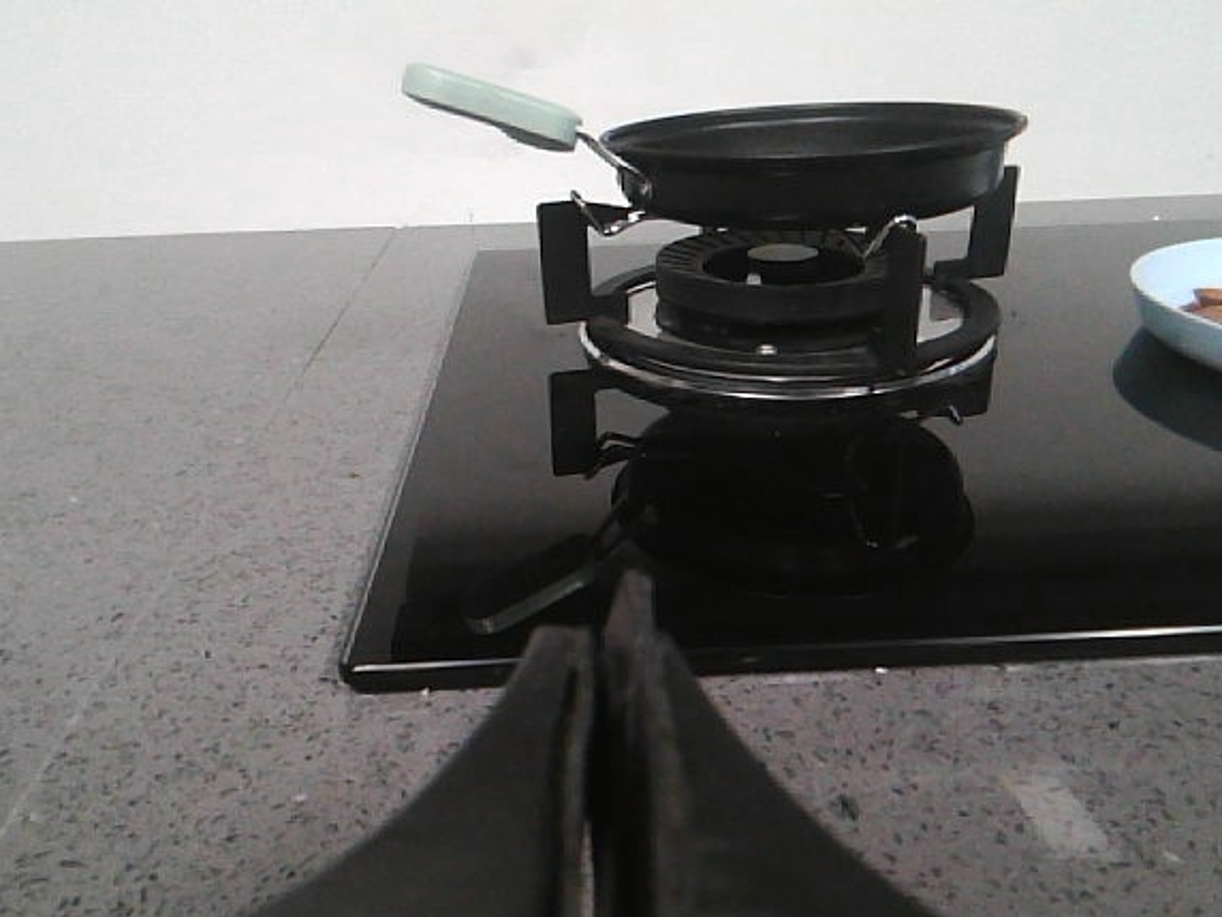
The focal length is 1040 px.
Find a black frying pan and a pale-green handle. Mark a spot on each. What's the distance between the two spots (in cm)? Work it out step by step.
Black frying pan: pixel (723, 172), depth ≈ 35.7 cm
Pale-green handle: pixel (528, 118), depth ≈ 37.6 cm
Difference in the image plane ≈ 7.2 cm
Depth difference = 37.6 - 35.7 = 1.9 cm
Distance = sqrt(difference in the image plane^2 + depth difference^2) = sqrt(7.2^2 + 1.9^2) = 7.4 cm
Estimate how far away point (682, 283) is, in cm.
42.2
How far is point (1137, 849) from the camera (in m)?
0.195
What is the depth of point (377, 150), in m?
0.685
